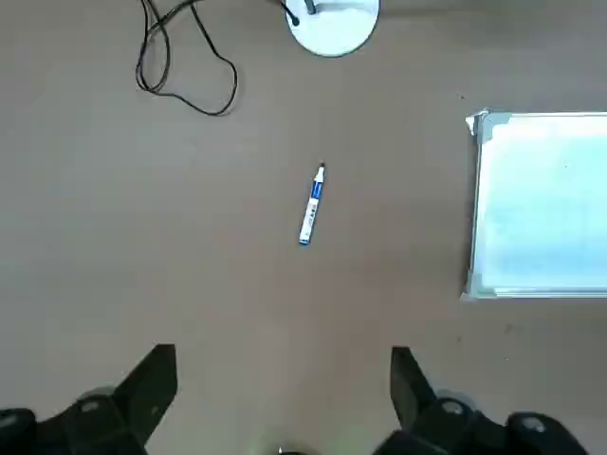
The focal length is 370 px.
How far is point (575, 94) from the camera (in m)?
0.554
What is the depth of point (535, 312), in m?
0.617
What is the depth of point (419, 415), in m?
0.101
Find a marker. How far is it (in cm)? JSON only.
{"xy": [319, 180], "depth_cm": 59.4}
